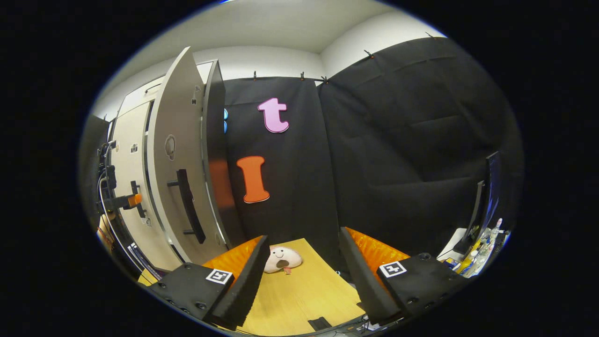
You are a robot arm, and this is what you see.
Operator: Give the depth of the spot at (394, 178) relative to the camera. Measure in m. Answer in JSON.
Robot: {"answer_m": 0.807}
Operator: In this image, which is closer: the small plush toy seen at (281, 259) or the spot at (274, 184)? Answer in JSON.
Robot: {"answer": "small plush toy seen at (281, 259)"}
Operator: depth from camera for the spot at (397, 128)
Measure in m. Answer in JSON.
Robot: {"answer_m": 0.732}
